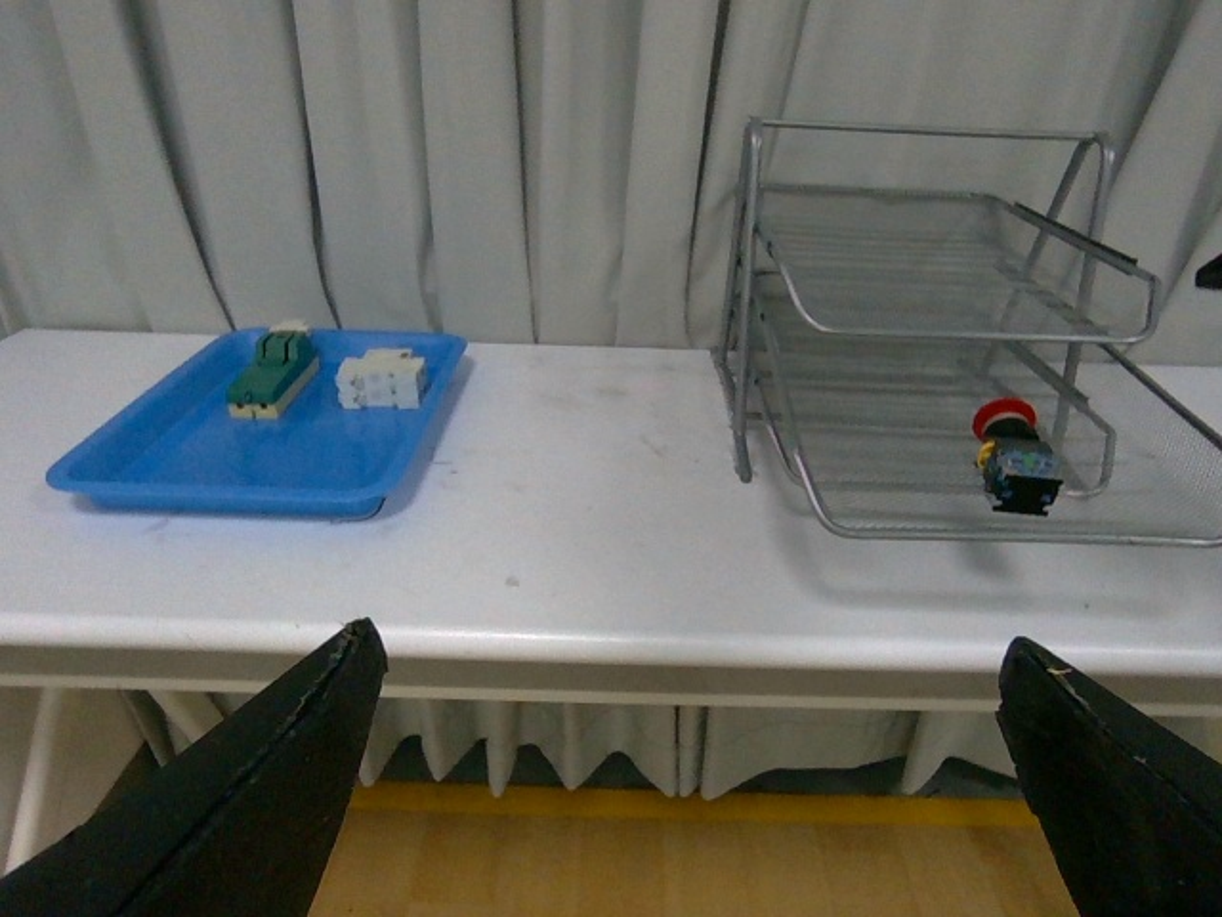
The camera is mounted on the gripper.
the white block at pixel (377, 379) width (real): 79 millimeters
width of the green-topped block at pixel (275, 369) in scene: 57 millimeters
line length the blue tray at pixel (210, 461) to the button at pixel (1011, 461): 592 millimeters
the green-topped block at pixel (275, 369) vs the button at pixel (1011, 461) nearer camera: the button
